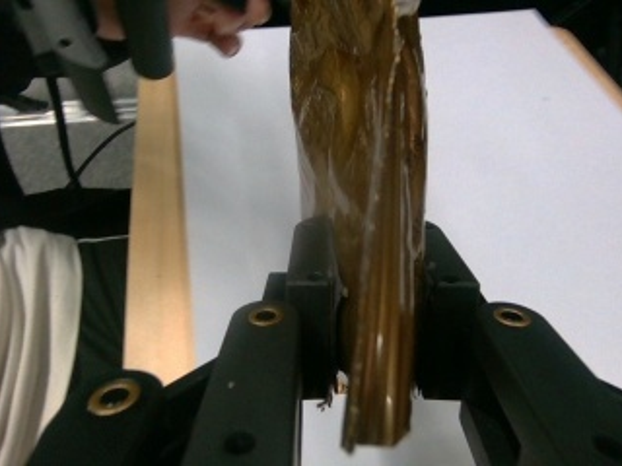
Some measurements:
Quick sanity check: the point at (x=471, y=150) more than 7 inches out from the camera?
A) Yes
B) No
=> A) Yes
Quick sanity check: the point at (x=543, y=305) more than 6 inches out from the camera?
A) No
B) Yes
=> B) Yes
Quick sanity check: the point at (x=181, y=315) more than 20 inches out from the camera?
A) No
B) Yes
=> A) No
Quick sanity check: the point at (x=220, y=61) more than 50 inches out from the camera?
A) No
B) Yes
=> A) No
